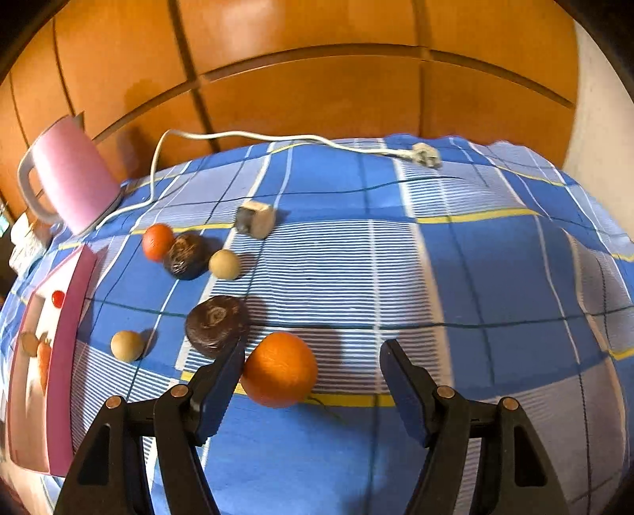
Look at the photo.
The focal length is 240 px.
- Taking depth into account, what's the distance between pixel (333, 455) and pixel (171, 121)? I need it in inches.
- 21.2 inches.
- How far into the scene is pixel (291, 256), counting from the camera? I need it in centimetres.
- 19.7 centimetres.
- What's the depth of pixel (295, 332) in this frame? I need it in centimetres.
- 15.2 centimetres.
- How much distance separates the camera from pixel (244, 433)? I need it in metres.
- 0.113 metres.
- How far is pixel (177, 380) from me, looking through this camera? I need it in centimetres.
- 13.6 centimetres.
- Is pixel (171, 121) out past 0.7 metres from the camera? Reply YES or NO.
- NO.
